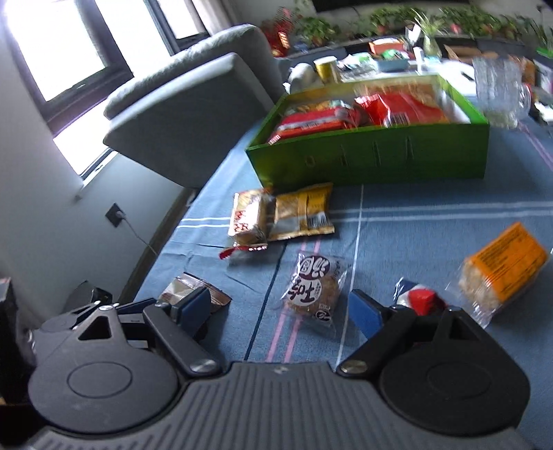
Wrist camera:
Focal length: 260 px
> depth of the round biscuit packet at (312, 289)
[centimeters] Format: JSON
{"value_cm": 17.7}
> how far away is the surface at (296, 13) from the camera in this shot
[centimeters] Format: JSON
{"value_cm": 173.8}
> Give me the range from the camera to the surface at (413, 120). [centimeters] Format: JSON
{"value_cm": 23.7}
> Please determine whether the surface at (110, 127) is closer to the camera than the surface at (101, 192). Format: JSON
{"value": true}
